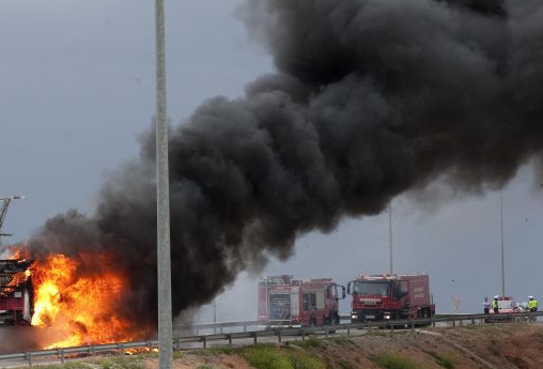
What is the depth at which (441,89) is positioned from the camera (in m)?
54.6

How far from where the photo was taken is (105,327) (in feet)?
140

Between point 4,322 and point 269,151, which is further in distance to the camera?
point 269,151

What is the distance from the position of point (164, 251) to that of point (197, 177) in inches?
1297

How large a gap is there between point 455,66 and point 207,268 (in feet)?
50.5

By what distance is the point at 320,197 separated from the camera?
4956 cm

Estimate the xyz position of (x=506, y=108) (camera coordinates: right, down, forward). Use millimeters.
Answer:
(10818, -3498, 55470)

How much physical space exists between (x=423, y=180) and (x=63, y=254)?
20421 millimetres

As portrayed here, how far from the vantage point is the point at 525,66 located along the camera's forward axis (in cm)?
5466

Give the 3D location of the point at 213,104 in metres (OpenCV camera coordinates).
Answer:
(-2.42, -3.32, 49.70)

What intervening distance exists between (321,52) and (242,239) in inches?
429

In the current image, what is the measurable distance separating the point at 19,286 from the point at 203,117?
1252 centimetres

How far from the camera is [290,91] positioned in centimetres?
5398

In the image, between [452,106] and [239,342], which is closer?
[239,342]

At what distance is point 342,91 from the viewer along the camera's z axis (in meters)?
52.7

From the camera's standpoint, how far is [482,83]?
54276 mm

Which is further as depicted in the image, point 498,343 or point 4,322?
point 498,343

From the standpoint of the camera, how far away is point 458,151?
56.5 metres

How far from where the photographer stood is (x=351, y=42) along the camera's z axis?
54.6 metres

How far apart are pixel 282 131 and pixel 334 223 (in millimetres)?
4908

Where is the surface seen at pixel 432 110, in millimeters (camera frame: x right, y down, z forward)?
(7359, -3373, 54979)
